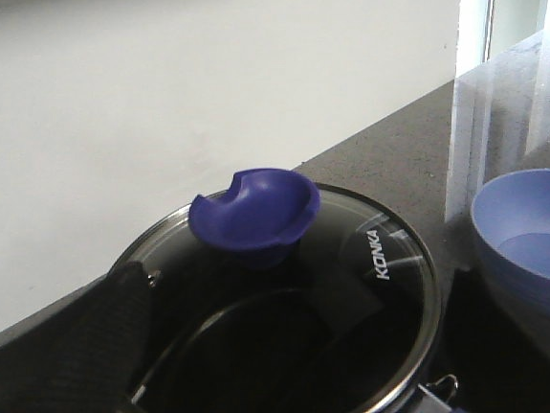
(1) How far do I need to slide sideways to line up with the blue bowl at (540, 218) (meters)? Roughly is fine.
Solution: Right by 0.23 meters.
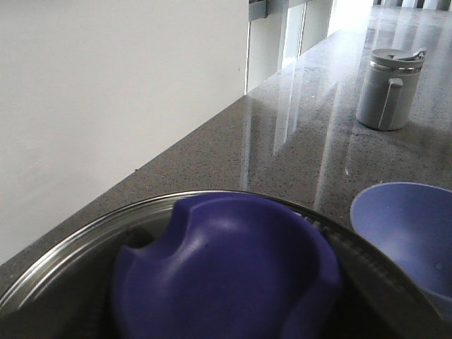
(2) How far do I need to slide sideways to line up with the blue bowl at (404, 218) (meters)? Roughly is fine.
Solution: Right by 0.20 meters.
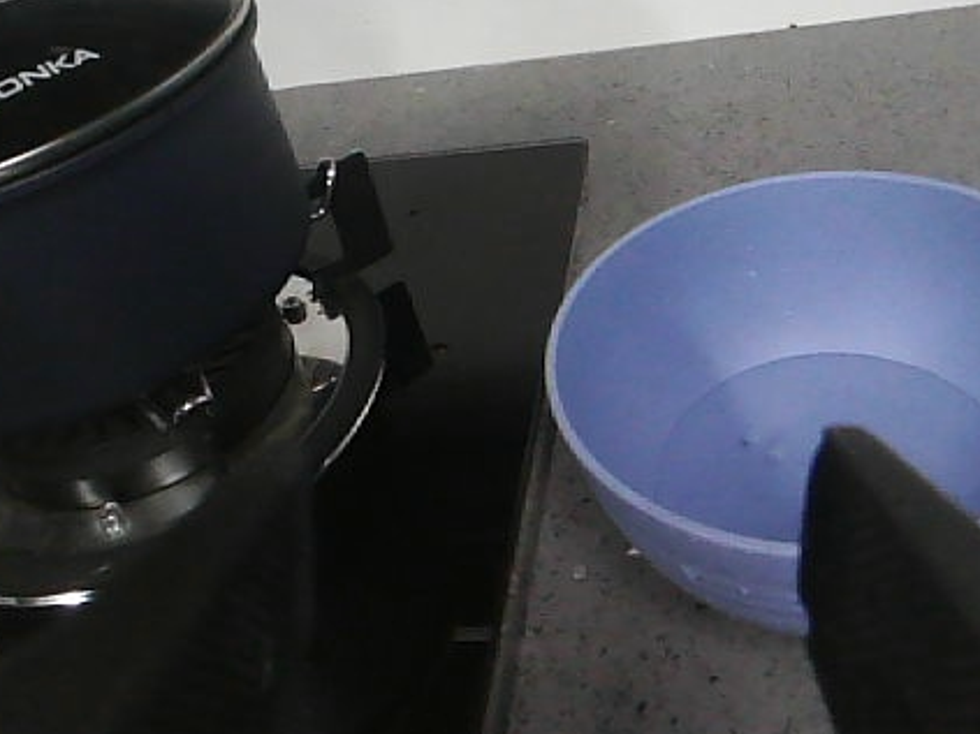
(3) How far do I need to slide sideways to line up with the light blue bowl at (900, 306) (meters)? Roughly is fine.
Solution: Right by 0.11 meters.
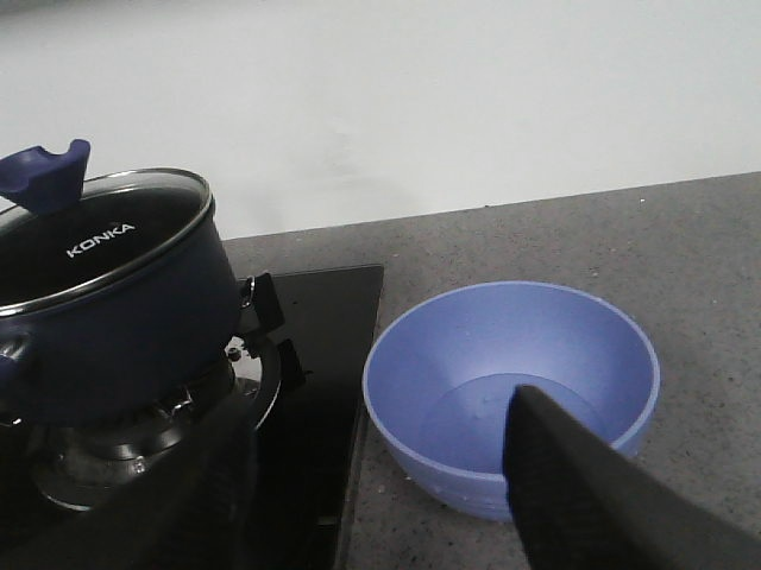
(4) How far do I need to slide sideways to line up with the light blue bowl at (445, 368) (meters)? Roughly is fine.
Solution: Right by 0.04 meters.
